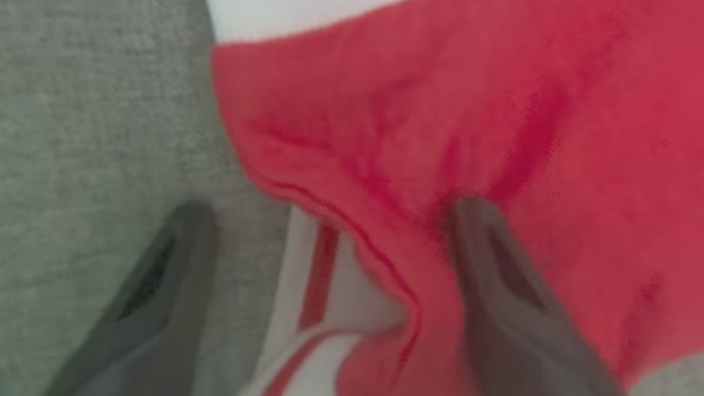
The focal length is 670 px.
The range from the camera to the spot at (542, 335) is 3.0 in.
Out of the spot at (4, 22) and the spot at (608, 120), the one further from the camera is the spot at (608, 120).
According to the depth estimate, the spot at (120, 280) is 3.7 in from the camera.
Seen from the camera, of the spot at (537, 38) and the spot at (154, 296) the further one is the spot at (537, 38).
